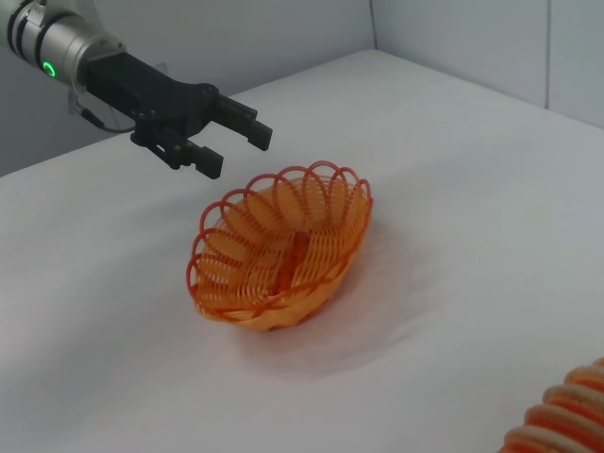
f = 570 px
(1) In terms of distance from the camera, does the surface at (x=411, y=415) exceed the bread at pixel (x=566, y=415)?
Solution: Yes.
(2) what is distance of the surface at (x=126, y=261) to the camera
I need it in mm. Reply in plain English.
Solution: The surface at (x=126, y=261) has a depth from the camera of 525 millimetres.
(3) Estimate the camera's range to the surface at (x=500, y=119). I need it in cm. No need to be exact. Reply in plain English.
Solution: From where the picture was taken, the surface at (x=500, y=119) is about 61 centimetres away.
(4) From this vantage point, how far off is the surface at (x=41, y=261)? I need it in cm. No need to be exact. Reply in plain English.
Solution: The surface at (x=41, y=261) sits 56 centimetres from the camera.
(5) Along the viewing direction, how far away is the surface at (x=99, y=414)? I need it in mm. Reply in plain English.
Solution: Looking through the camera, the surface at (x=99, y=414) is about 374 millimetres away.
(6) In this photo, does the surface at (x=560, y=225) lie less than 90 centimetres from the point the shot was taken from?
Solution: Yes.
